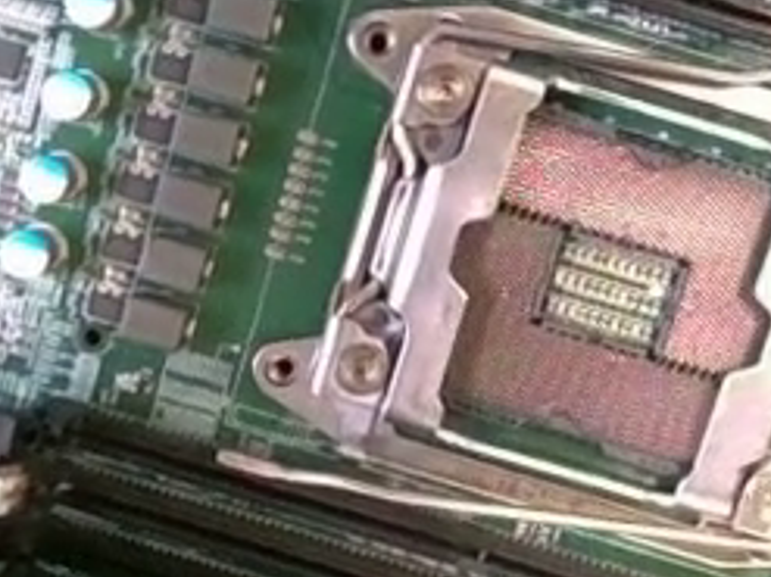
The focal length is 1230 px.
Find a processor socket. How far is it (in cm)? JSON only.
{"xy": [616, 285], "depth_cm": 19.7}
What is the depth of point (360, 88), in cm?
19.8
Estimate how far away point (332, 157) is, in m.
0.199
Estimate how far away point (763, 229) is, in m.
0.194
